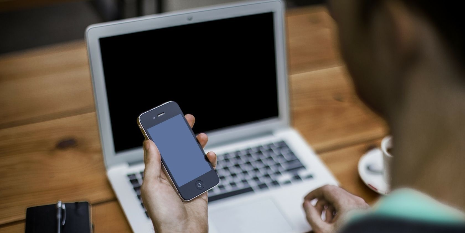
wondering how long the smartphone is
132 mm

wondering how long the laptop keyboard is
251 mm

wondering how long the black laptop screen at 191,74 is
256 mm

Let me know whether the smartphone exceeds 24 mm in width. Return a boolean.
true

